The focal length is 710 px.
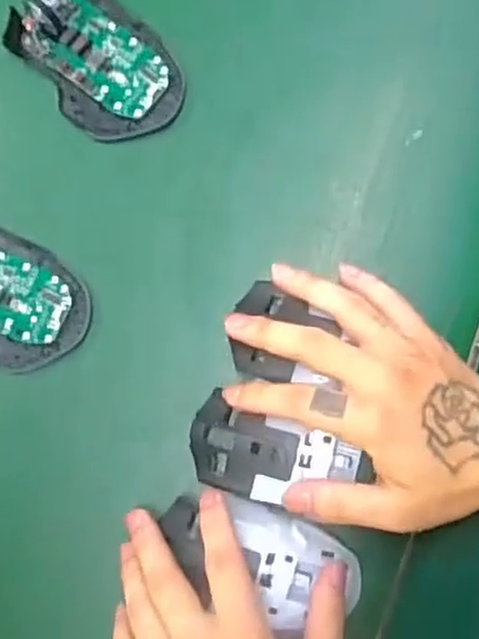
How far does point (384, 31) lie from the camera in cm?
53.6

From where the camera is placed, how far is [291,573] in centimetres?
36.7

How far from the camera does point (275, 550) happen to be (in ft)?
1.22

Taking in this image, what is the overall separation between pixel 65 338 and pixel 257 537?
0.17 metres

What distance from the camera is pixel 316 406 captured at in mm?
353

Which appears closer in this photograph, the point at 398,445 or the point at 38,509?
the point at 398,445

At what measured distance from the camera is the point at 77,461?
54.1 centimetres

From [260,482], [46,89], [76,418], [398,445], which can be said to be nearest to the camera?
[398,445]

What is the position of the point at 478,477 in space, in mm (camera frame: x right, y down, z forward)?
(118, 78, 338)

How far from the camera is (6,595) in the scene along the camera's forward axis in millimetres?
488

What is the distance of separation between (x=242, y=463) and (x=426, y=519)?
0.10 meters

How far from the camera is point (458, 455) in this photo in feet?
1.12

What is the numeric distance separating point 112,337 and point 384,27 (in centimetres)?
30.7

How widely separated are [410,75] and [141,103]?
222 millimetres

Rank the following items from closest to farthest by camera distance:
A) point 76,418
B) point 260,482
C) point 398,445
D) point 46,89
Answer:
1. point 398,445
2. point 260,482
3. point 46,89
4. point 76,418

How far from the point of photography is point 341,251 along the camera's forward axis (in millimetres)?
598

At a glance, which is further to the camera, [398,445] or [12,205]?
[12,205]

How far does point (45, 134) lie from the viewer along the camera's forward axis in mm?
492

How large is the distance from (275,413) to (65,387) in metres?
0.23

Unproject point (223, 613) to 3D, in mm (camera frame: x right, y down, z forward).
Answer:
(-7, 143, 335)

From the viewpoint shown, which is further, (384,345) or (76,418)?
(76,418)

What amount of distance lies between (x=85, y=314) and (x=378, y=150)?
27.5cm

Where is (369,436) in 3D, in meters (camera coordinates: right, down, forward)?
(0.064, 0.058, 0.343)
